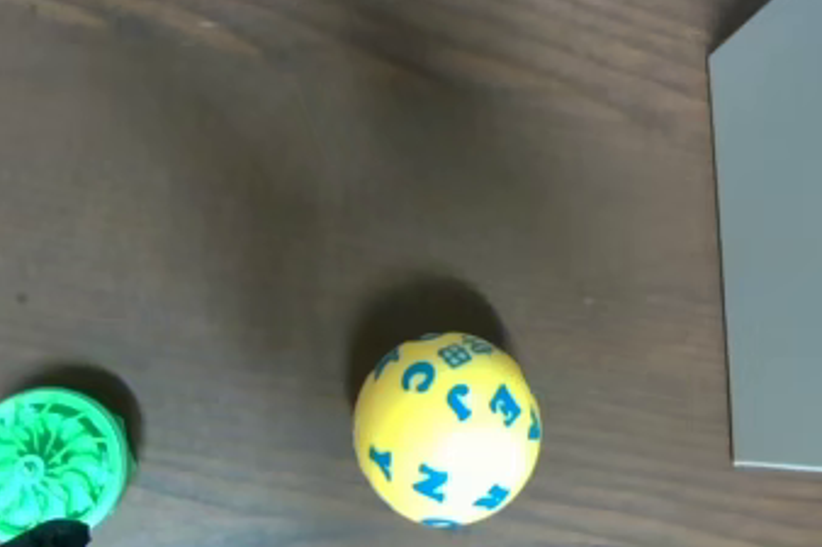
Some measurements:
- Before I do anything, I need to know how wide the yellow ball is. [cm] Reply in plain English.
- About 6.2 centimetres across.
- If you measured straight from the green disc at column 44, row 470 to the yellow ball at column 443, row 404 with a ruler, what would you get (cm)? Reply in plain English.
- Just about 13.2 centimetres.
